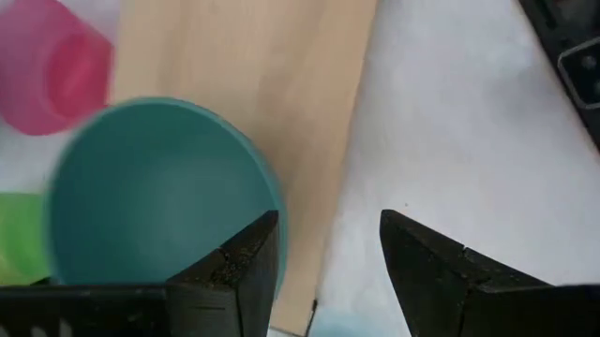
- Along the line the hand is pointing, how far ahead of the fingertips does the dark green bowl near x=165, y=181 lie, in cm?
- The fingertips would draw even with the dark green bowl near x=165, y=181 after a forward move of 10.3 cm.
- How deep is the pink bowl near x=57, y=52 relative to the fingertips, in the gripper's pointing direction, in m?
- In the pointing direction, the distance still to close between the jaws and the pink bowl near x=57, y=52 is 0.212 m.
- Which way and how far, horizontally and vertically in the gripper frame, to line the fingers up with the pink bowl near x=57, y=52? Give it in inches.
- The sideways and vertical offset from the gripper's axis to the pink bowl near x=57, y=52 is 9.7 in left and 2.5 in up.
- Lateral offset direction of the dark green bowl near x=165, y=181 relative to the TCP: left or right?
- In this image, the dark green bowl near x=165, y=181 sits on the gripper's left.
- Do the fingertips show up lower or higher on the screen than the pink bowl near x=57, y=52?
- The fingertips are lower in the 2D image.
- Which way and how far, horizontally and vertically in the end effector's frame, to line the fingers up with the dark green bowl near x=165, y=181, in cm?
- In the end effector's frame, pointing the fingers straight at the dark green bowl near x=165, y=181 calls for a shift of 10.8 cm left and 2.5 cm down.
